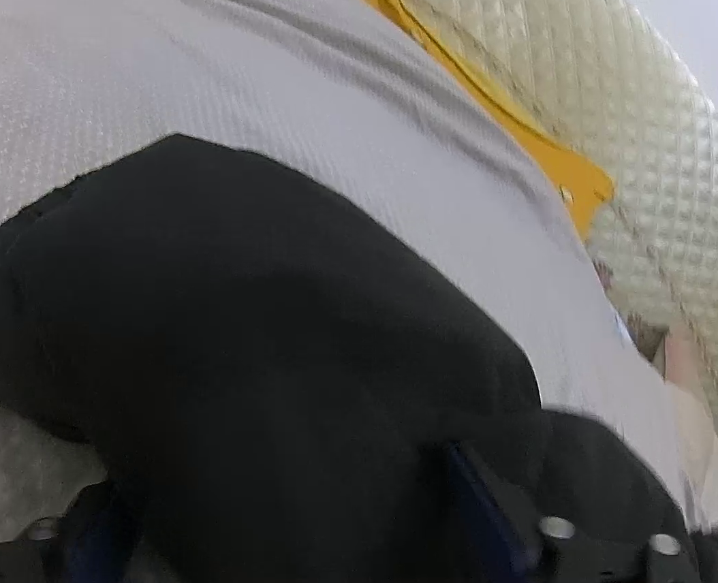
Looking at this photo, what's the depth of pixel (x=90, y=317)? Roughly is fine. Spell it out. seven centimetres
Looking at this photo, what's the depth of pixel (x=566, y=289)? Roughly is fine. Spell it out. forty centimetres
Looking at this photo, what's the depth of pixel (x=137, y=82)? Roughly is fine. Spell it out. seventeen centimetres
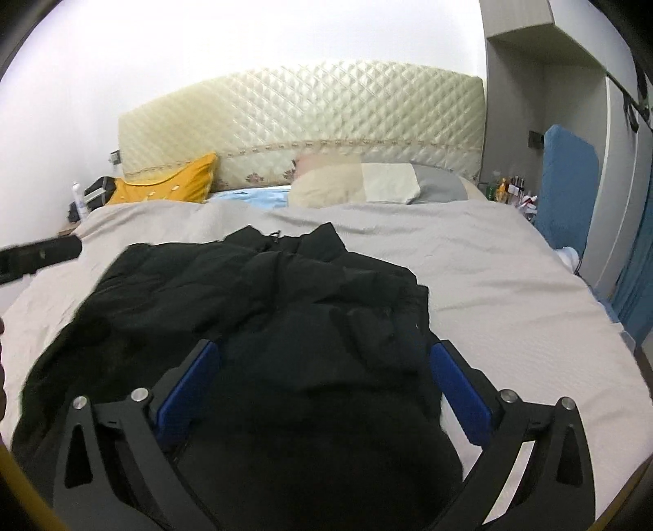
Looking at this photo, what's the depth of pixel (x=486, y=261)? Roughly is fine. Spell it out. forty-two centimetres
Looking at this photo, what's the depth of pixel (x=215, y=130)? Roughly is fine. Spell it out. eighty-seven centimetres
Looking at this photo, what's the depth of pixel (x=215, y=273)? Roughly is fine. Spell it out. twenty-four centimetres
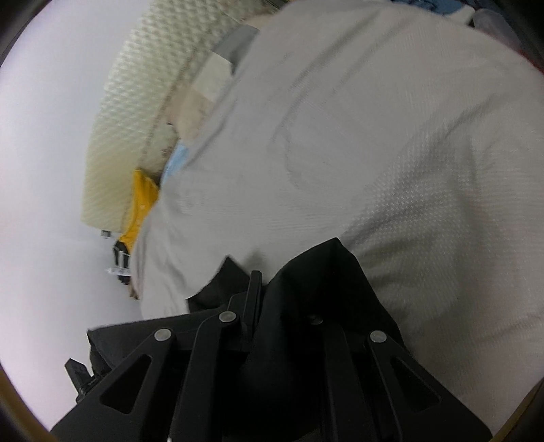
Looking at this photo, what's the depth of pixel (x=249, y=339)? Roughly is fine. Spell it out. seven centimetres
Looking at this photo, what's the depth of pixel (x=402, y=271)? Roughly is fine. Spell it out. nineteen centimetres
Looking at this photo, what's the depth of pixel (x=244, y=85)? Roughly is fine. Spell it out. forty-eight centimetres
